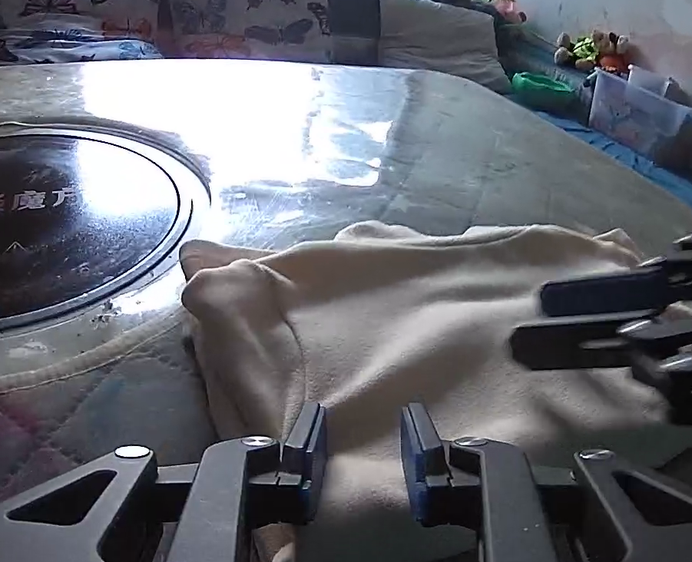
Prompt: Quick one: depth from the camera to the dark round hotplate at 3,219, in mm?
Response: 269 millimetres

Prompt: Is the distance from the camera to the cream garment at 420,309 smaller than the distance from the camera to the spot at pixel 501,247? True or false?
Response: true

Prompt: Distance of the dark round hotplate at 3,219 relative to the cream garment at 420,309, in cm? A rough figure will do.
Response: 23 centimetres

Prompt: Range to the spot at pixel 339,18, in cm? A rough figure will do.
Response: 213 centimetres

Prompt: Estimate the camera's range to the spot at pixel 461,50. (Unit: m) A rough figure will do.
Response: 2.28 metres

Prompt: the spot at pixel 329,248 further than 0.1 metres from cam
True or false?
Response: true

